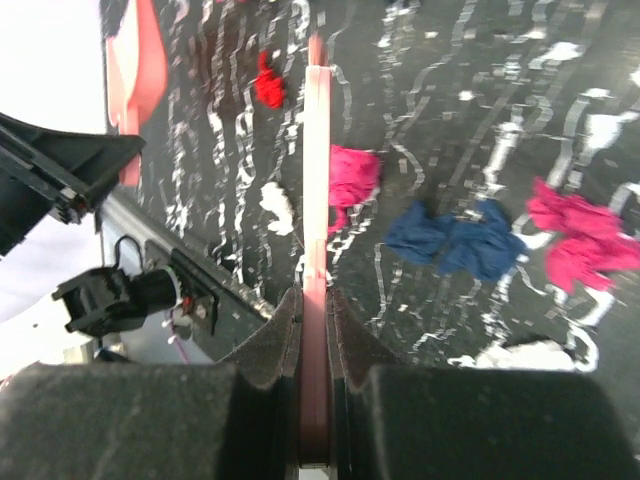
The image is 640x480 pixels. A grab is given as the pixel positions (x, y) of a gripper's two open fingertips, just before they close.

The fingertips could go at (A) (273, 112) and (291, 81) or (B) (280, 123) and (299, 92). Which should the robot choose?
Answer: A

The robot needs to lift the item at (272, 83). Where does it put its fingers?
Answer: [[262, 117], [289, 57]]

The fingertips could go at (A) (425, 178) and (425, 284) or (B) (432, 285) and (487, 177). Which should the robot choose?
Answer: A

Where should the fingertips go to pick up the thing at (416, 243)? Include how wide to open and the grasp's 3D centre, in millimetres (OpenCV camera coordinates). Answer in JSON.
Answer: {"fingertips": [[430, 187], [446, 283]], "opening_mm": 70, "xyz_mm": [85, -6, 281]}

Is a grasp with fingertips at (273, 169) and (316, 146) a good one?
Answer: No

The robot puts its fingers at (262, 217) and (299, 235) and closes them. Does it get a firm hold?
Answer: No

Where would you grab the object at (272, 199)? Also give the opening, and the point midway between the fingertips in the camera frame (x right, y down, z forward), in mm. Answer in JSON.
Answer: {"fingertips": [[264, 214], [302, 194]], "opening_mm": 63, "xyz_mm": [-38, -39, 392]}

